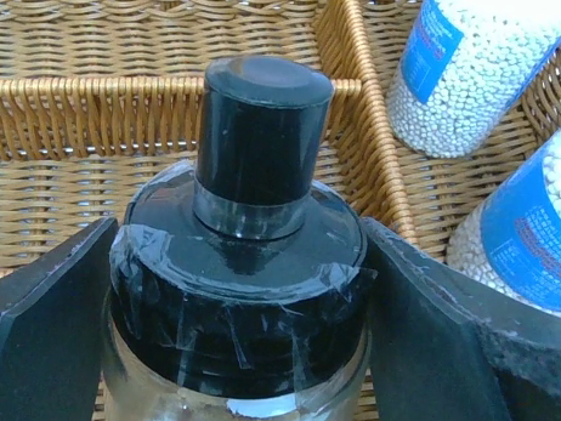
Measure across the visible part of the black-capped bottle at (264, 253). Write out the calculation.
Real size ≈ 5.1 cm
Endpoints: (112, 253), (364, 253)
Apparent size = 364 - 112 = 252 px
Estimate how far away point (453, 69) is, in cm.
23.1
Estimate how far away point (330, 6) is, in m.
0.288
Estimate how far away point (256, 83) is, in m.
0.094
